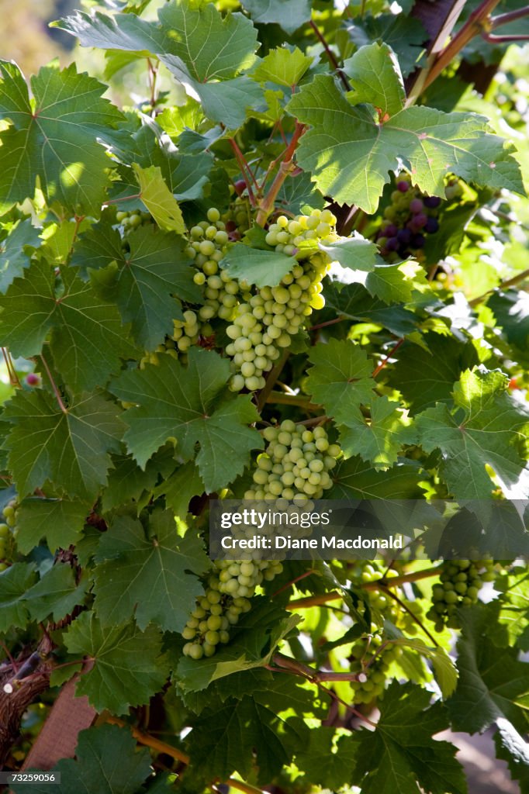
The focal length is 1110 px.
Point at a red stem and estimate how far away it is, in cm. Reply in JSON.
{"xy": [279, 176], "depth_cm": 88.6}
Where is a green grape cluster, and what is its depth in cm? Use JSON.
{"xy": [373, 641], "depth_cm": 104.3}
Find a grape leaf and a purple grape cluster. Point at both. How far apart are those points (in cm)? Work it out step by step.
Grape leaf: at (393, 144), depth ≈ 86.2 cm
Purple grape cluster: at (407, 222), depth ≈ 118.2 cm
Offset across the image ≈ 5.3 cm
Depth offset = 118.2 - 86.2 = 32.0 cm
Total distance = √(offset across the image² + depth offset²) = √(5.3² + 32.0²) = 32.4 cm
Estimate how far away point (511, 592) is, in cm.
108.9
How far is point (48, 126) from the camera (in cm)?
86.8
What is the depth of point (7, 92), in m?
0.856
